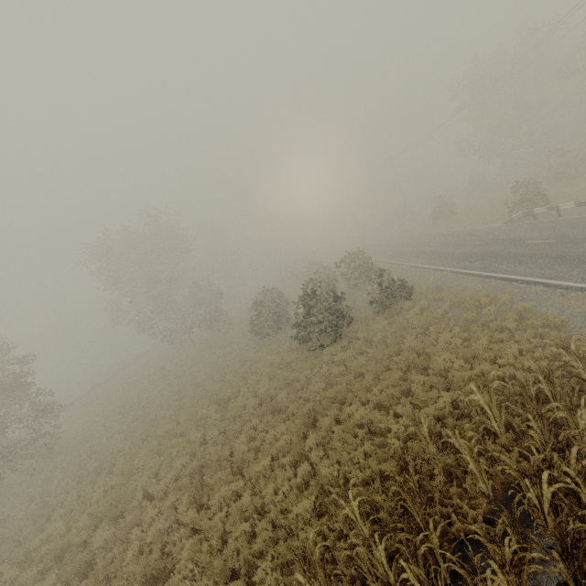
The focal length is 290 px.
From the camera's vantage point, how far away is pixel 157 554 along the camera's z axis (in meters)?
7.84

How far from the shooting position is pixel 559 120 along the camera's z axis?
3142 cm

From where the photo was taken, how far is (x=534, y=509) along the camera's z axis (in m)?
5.02

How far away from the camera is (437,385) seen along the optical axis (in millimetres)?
9664

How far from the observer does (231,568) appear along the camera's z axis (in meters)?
7.04

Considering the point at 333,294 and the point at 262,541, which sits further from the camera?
the point at 333,294

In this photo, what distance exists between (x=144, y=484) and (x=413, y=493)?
1098 centimetres

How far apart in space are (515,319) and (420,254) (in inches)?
676

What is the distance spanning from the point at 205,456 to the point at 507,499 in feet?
32.8

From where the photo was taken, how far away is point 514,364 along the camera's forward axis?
879 centimetres

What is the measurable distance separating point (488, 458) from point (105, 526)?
42.0ft

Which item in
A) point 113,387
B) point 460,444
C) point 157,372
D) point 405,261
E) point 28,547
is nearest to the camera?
point 460,444

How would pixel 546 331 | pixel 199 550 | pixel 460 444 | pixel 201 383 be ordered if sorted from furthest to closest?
pixel 201 383
pixel 546 331
pixel 199 550
pixel 460 444

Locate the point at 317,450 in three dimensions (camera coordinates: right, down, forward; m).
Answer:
(0.77, 5.00, 9.32)

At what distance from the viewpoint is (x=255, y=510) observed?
8.38 meters

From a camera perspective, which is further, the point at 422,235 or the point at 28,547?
the point at 422,235

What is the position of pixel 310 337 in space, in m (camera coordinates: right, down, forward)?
(1.13, 2.82, 18.62)

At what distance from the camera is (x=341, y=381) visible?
12602 millimetres

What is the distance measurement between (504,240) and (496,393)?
16015mm

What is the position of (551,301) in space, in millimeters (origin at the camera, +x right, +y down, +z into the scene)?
(9676, 325, 10961)

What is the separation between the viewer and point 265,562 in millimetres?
6375

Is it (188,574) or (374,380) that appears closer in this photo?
(188,574)
